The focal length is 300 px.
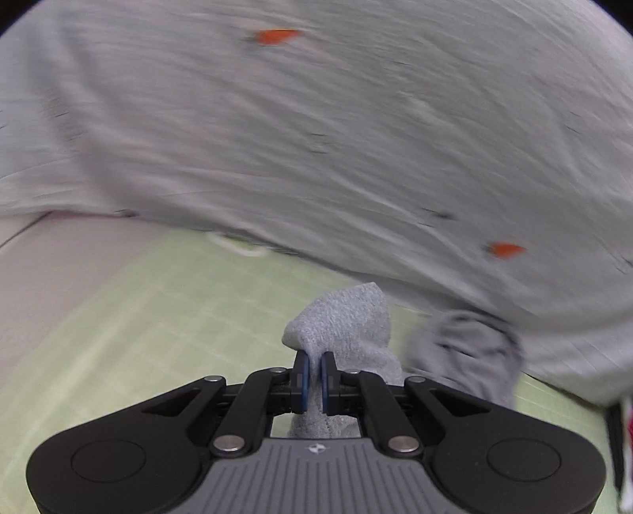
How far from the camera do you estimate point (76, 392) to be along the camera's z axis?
19.3 cm

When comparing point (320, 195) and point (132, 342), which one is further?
point (320, 195)

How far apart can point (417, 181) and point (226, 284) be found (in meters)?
0.300

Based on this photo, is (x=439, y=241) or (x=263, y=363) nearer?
(x=263, y=363)

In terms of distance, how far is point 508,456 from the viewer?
0.153 ft

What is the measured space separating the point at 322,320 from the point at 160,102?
1.328 feet

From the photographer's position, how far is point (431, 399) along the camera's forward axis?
7.8 cm

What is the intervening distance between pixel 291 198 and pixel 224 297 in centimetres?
18.0

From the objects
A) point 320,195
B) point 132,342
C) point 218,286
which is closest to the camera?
point 132,342

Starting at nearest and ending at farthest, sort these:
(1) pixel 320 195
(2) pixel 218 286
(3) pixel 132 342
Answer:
(3) pixel 132 342
(2) pixel 218 286
(1) pixel 320 195

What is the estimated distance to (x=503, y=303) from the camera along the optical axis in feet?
1.462

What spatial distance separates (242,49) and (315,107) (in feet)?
0.461

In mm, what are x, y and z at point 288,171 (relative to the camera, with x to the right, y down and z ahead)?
(-37, -165, 404)

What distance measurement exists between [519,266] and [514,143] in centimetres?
20.5

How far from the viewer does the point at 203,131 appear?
0.364 metres

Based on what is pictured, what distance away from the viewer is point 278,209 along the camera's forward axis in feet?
1.431

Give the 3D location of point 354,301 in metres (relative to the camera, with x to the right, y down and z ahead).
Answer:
(0.022, 0.009, 0.159)

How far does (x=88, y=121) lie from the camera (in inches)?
11.45

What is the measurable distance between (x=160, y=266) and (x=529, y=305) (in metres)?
0.605

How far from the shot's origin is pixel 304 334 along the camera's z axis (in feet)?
0.465

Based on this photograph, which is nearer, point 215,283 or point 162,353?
point 162,353

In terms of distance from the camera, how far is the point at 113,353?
0.786ft

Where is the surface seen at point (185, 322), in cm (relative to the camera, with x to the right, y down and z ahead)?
(-14.3, 4.2, 30.2)
